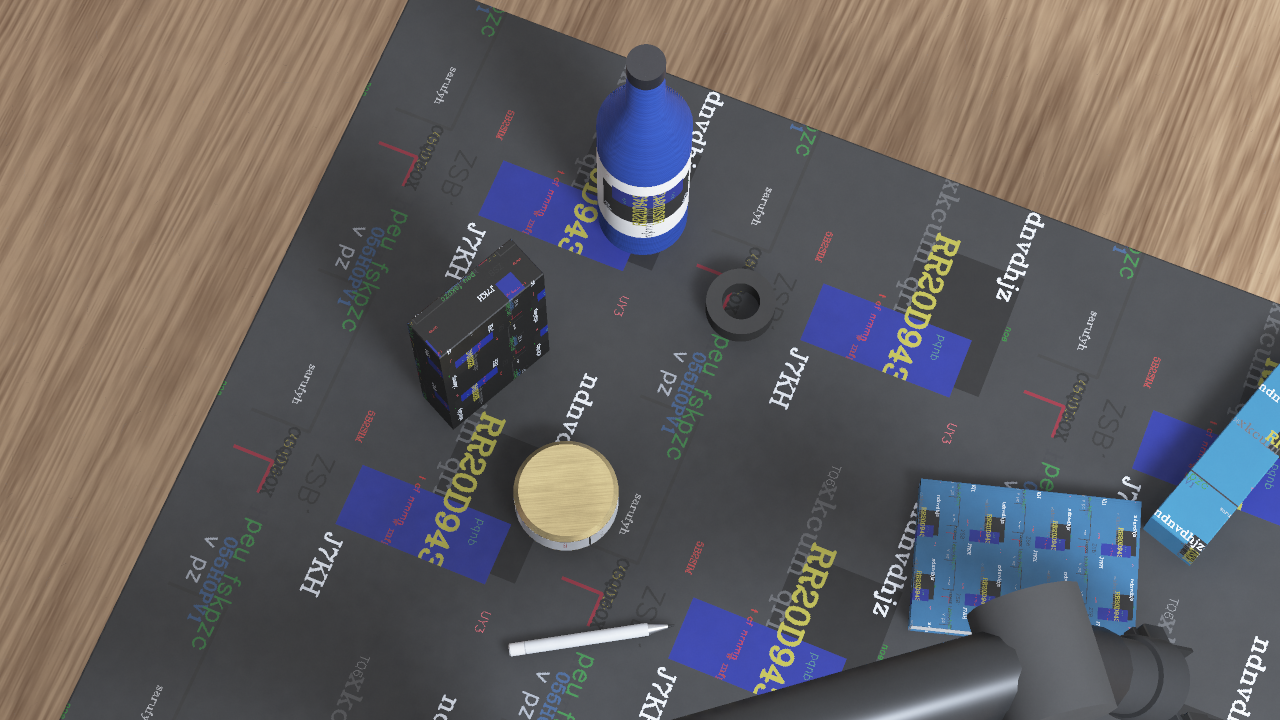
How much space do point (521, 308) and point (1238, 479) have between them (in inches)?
23.46

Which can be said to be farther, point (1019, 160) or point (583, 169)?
point (1019, 160)

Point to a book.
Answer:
(1020,551)

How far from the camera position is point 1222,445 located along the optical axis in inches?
86.88

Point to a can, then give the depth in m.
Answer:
[566, 495], 2.192 m

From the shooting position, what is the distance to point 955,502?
220.9 cm

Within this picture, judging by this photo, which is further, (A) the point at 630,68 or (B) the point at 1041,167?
(B) the point at 1041,167

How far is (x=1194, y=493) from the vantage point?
7.197ft

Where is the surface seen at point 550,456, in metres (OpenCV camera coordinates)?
(-0.072, 0.078, 2.202)

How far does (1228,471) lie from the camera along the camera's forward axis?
2200 millimetres

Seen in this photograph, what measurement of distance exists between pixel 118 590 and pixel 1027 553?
1183 mm

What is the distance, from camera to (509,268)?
209.6 cm

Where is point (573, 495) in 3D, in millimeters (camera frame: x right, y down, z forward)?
(-54, 109, 2192)

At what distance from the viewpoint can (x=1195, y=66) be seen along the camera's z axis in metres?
3.190

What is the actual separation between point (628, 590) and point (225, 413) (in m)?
0.365

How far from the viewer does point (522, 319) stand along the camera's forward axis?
7.042ft

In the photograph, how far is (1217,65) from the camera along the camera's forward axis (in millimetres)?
3191

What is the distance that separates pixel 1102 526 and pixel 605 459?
1.331ft

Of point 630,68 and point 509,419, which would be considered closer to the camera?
point 630,68
